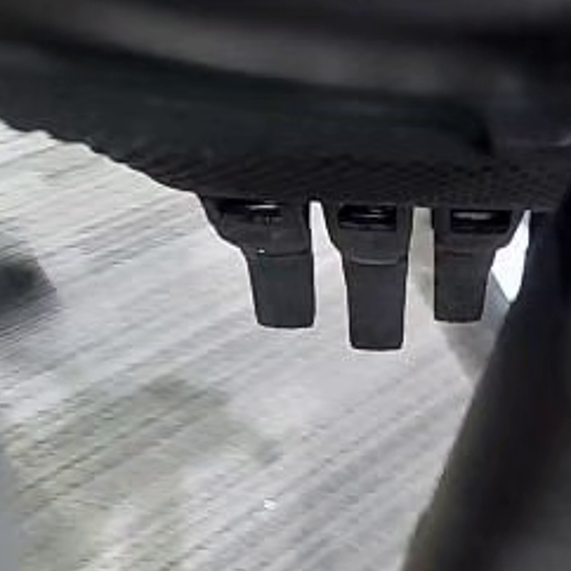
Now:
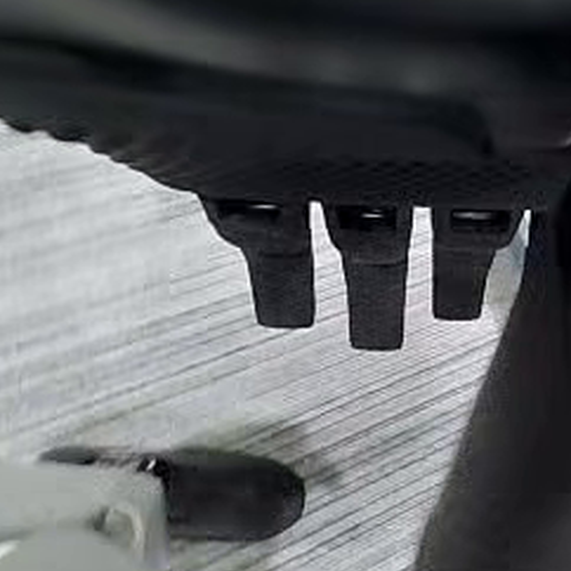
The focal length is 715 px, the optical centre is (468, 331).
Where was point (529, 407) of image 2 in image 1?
on the gripper
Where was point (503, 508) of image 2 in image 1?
on the gripper
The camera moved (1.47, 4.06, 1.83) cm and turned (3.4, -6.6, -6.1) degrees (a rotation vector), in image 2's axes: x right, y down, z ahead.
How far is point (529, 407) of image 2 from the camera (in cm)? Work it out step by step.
Match in image 1: it moves with the camera, so can't triangulate
Depth ≈ 6.8 cm
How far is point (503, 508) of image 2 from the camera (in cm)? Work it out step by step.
Match in image 1: it moves with the camera, so can't triangulate
Depth ≈ 7.1 cm
